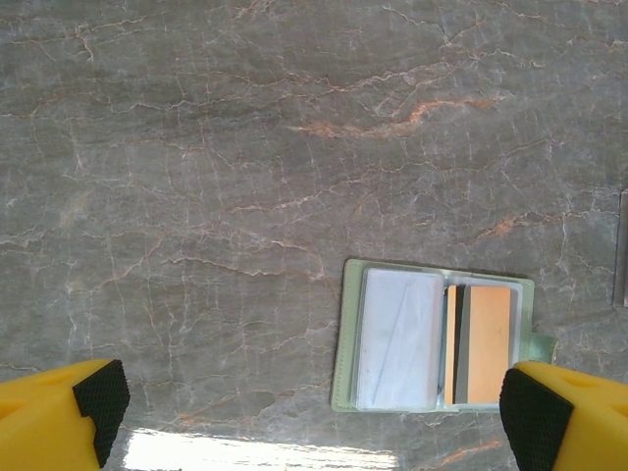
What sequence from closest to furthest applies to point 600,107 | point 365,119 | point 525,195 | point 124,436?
1. point 124,436
2. point 365,119
3. point 525,195
4. point 600,107

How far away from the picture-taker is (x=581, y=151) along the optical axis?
0.329 m

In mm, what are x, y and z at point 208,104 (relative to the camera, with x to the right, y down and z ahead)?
(-65, -86, 250)

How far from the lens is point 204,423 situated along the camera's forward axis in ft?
0.793

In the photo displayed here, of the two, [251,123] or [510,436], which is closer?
[510,436]

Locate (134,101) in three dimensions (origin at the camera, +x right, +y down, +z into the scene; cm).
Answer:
(-10.8, -8.4, 23.8)

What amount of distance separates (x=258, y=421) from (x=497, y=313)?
0.622 ft

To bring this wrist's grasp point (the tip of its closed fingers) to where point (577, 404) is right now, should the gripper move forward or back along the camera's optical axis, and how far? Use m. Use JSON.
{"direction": "back", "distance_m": 0.025}

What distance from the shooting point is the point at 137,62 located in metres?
0.239

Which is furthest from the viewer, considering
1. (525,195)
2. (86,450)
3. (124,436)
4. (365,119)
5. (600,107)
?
(600,107)

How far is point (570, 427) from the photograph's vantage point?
0.071 m

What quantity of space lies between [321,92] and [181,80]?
0.308 feet

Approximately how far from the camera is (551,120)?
1.058ft

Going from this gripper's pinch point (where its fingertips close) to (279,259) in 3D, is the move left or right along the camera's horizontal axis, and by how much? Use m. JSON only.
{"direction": "left", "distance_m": 0.021}

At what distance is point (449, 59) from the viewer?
11.75 inches

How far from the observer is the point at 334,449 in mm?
263

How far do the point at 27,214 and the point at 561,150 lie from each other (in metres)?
0.395

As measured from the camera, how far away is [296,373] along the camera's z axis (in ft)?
0.847

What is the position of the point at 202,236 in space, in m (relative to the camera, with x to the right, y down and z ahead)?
(-0.068, 0.000, 0.246)

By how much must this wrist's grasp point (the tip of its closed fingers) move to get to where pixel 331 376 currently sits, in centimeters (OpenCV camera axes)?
(1.4, 6.1, 17.1)

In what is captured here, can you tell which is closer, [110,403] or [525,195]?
[110,403]

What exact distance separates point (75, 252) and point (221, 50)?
0.157 m

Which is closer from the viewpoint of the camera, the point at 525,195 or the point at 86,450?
the point at 86,450

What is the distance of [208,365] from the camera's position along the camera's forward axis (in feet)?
0.799

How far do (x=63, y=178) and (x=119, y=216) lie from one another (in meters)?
0.038

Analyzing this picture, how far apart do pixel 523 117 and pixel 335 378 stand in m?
0.257

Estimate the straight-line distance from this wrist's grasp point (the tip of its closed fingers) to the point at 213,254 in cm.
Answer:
16.7
